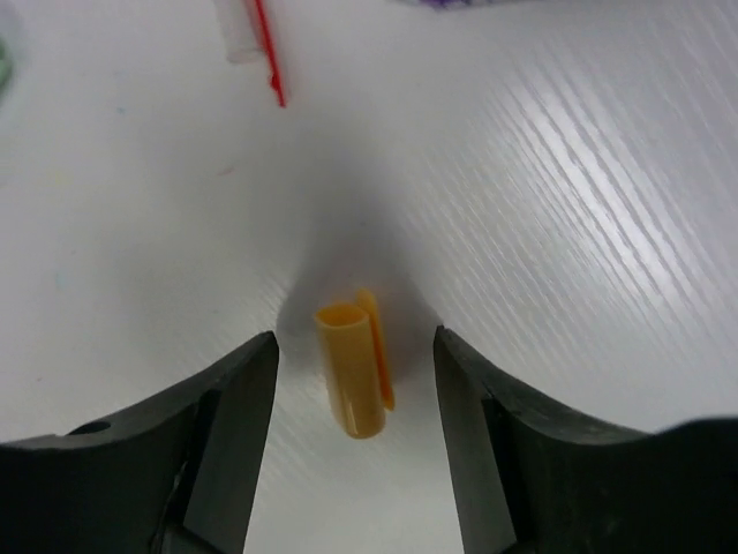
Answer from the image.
more remote of the point at (305, 464) and the point at (473, 413): The point at (305, 464).
the point at (473, 413) to the point at (503, 357) dist: 2.5 inches.
camera depth of the point at (390, 425): 6.5 inches.
distant one of the point at (675, 387), the point at (562, 92): The point at (675, 387).
spatial distance the point at (390, 425) to the point at (501, 339): 2.0 inches.
the point at (501, 339) depth (from camera): 5.9 inches.
